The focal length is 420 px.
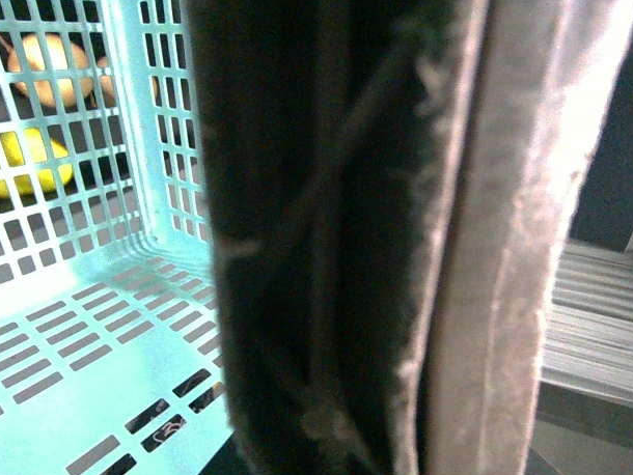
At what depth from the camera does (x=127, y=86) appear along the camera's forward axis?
0.301 m

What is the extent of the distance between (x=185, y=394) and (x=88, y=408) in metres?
0.052

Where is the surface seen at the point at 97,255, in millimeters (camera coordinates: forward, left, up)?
(318, 169, -14)

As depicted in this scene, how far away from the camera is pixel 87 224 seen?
0.308 metres

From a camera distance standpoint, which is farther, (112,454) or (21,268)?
(21,268)

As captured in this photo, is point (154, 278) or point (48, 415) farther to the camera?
point (154, 278)

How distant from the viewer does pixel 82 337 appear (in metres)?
0.261

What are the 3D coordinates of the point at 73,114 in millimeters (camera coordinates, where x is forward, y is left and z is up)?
(280, 164, 83)

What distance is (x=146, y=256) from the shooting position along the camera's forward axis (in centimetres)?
34.1

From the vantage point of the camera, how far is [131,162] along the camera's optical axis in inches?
12.87

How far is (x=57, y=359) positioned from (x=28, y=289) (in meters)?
0.053

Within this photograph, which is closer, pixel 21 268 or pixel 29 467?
pixel 29 467

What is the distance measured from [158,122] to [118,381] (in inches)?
7.34

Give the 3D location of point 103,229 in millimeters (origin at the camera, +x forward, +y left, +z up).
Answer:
(322, 166, 6)

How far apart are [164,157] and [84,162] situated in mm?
63

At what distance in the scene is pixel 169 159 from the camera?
1.083 feet

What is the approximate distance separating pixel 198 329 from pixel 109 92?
7.41 inches

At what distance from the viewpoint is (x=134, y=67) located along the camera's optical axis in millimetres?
297

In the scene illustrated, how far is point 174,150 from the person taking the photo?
1.038 feet

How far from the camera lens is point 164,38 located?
0.288 meters

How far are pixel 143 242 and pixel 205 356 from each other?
0.131 meters
